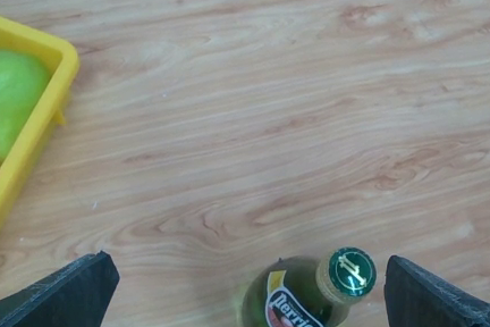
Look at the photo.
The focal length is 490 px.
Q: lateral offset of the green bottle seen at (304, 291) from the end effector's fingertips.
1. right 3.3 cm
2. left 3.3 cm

1. right 3.3 cm

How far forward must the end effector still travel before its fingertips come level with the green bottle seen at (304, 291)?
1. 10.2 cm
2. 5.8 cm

2. 5.8 cm

